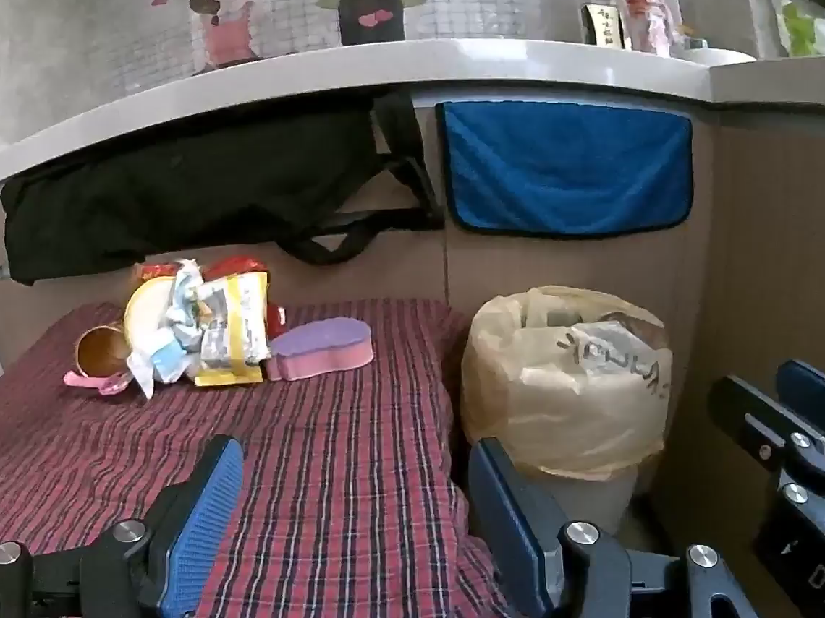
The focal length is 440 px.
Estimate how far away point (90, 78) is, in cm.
100.7
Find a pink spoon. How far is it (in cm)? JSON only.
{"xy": [92, 382], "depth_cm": 41.5}
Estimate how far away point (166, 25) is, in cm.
95.4
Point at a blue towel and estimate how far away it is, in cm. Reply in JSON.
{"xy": [567, 167], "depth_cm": 48.0}
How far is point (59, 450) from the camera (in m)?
0.33
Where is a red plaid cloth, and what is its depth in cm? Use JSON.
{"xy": [310, 488], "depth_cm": 28.6}
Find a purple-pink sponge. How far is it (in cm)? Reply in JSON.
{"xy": [324, 349], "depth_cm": 42.3}
